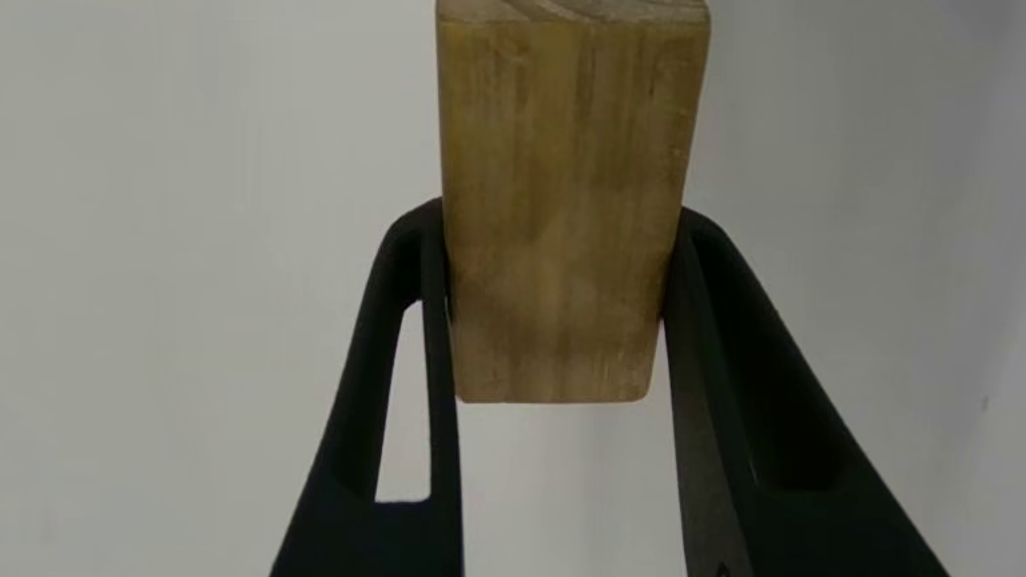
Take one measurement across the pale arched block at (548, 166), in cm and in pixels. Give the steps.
Actual size ≈ 3.0 cm
Endpoints: (441, 166), (687, 166)
Apparent size = 687 − 441 = 246 px
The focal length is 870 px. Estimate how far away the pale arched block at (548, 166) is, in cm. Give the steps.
Depth = focal length × actual size / apparent size = 870 × 3.0 / 246 = 10.6 cm
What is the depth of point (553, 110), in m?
0.099
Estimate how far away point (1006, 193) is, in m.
0.192
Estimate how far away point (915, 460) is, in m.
0.236
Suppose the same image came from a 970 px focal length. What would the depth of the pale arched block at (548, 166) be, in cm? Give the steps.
Depth = focal length × actual size / apparent size = 970 × 3.0 / 246 = 11.8 cm
